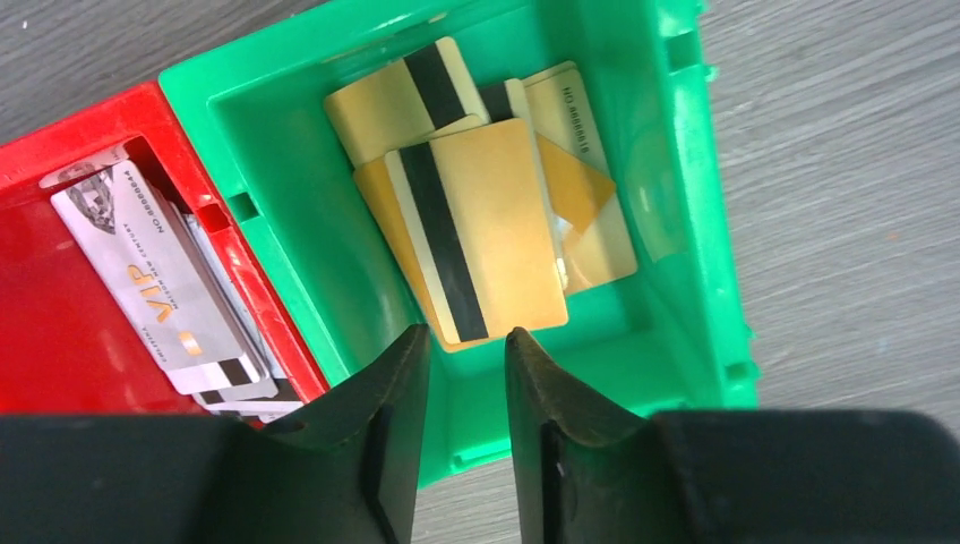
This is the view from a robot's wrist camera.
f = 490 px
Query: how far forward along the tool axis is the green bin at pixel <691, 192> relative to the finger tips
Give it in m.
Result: 0.010
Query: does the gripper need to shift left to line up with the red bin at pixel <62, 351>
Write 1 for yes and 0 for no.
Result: 1
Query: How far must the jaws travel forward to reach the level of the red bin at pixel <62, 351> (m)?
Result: 0.015
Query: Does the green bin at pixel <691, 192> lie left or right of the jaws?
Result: right
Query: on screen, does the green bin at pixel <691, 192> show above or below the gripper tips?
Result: above
